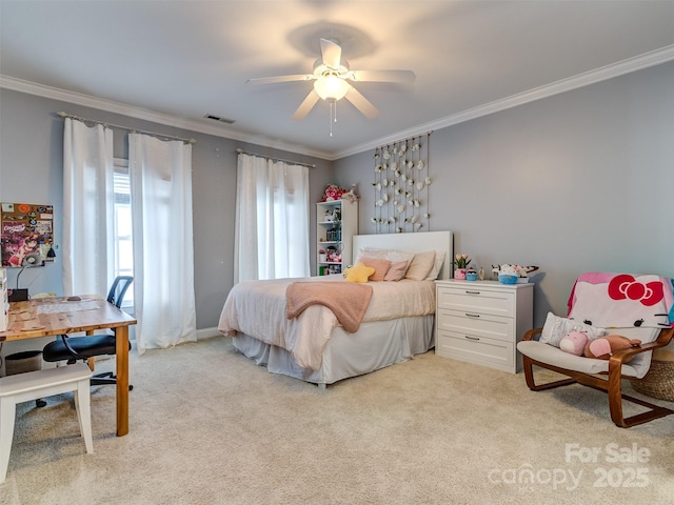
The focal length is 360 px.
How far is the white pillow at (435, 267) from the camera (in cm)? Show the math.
Endpoints: (441, 251), (431, 280)
Real span ≈ 35.7 cm
Span in the image = √((441 - 431)² + (280 - 251)²) = 31 px
Distance from the camera = focal length × real span / span in the image = 360 × 35.7 / 31 = 414.6 cm
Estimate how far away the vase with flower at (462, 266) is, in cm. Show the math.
Endpoints: (463, 253), (463, 280)
Real span ≈ 28.7 cm
Span in the image = 280 - 253 = 27 px
Distance from the camera = focal length × real span / span in the image = 360 × 28.7 / 27 = 382.7 cm
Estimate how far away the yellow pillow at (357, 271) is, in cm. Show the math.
Endpoints: (344, 272), (374, 272)
Real span ≈ 33.1 cm
Span in the image = 374 - 344 = 30 px
Distance from the camera = focal length × real span / span in the image = 360 × 33.1 / 30 = 397.2 cm
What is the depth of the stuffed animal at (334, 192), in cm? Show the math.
Endpoints: (323, 192), (345, 192)
Real span ≈ 33.1 cm
Span in the image = 345 - 323 = 22 px
Distance from the camera = focal length × real span / span in the image = 360 × 33.1 / 22 = 541.6 cm
